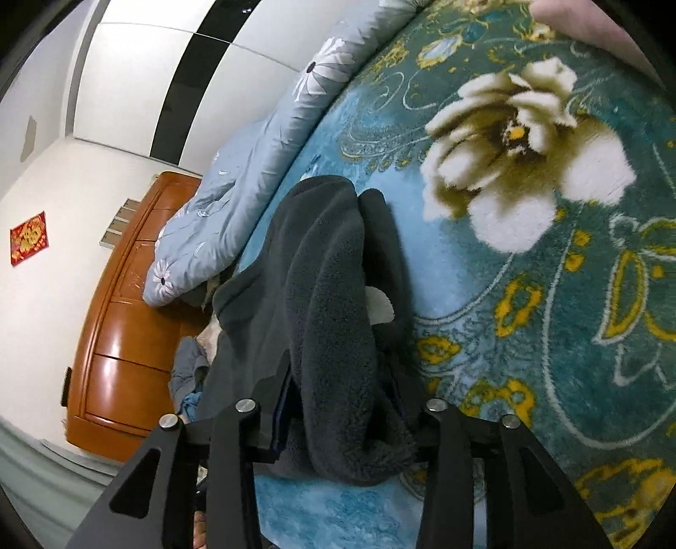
Operator: Which is the more distant of the spot at pixel (307, 116) and the fleece at pixel (330, 296)?
Robot: Depth comparison of the spot at pixel (307, 116) and the fleece at pixel (330, 296): the farther is the spot at pixel (307, 116).
Operator: Work out whether the spot at pixel (237, 251) or the spot at pixel (214, 432) is the more distant one.
Robot: Of the pair the spot at pixel (237, 251) and the spot at pixel (214, 432), the one farther out is the spot at pixel (237, 251).
Operator: what depth is the spot at pixel (193, 414) at
Robot: From where the picture was taken, the spot at pixel (193, 414) is about 63.7 centimetres away.
Operator: Point to a wooden headboard.
Robot: (123, 317)
